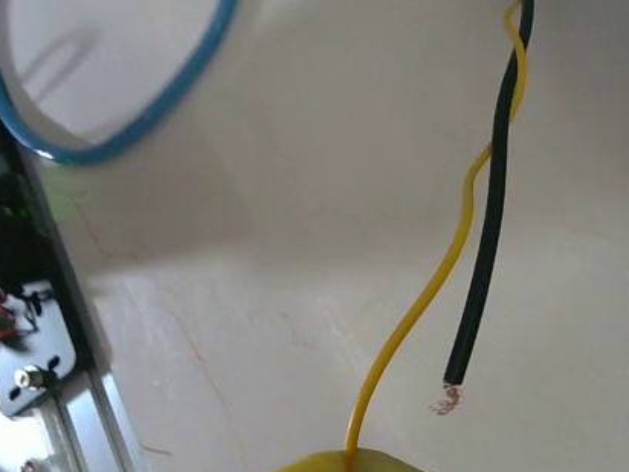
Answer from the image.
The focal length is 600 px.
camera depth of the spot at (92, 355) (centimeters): 31.8
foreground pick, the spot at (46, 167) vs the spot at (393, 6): spot at (393, 6)
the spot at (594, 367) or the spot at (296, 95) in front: spot at (594, 367)
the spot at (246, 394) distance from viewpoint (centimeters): 26.8
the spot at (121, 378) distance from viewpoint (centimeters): 30.6
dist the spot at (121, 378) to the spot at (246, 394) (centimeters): 7.8
